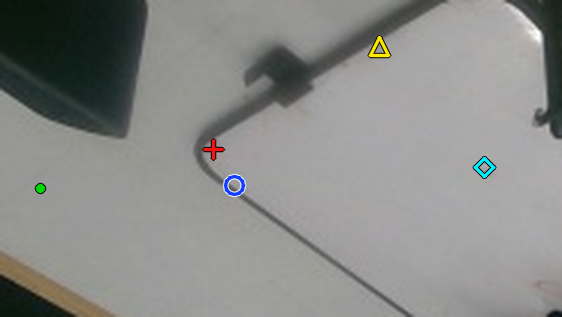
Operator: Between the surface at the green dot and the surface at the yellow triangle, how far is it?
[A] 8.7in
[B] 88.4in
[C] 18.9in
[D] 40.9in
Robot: A
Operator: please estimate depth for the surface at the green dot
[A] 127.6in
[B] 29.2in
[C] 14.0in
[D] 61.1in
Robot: C
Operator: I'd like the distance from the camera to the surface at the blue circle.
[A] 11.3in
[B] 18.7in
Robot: A
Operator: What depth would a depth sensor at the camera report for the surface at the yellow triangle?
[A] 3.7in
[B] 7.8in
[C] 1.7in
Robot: B
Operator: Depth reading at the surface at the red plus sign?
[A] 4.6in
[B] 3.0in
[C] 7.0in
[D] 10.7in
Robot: D
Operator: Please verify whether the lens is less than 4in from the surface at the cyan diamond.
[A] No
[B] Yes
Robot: A
